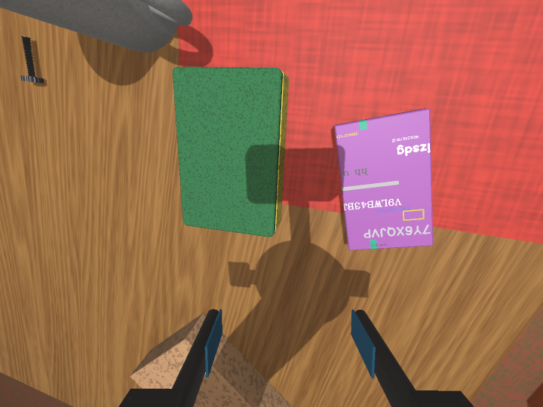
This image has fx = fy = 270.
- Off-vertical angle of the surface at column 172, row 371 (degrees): 90°
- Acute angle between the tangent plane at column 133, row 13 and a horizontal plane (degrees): 90°
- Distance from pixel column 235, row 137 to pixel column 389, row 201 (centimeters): 11.0 cm
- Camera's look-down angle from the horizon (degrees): 68°
